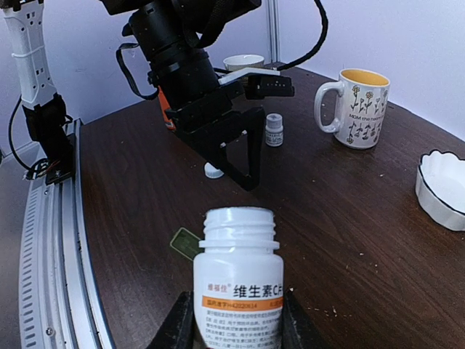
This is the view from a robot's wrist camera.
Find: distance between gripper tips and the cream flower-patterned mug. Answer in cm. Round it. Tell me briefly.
Around 35 centimeters, I'd say.

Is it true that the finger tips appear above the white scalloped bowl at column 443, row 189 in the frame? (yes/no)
No.

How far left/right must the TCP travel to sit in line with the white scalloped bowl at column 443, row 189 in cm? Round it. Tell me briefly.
Around 31 centimeters right.

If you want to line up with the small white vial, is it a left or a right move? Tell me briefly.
My answer: right.

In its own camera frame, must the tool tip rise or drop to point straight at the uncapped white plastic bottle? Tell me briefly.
Direction: up.

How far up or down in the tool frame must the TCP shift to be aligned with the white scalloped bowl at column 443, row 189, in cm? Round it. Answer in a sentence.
It's 5 centimeters down in the gripper's frame.

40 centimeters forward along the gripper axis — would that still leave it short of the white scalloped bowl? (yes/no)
no

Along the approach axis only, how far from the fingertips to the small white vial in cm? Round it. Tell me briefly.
Looks like 33 centimeters.

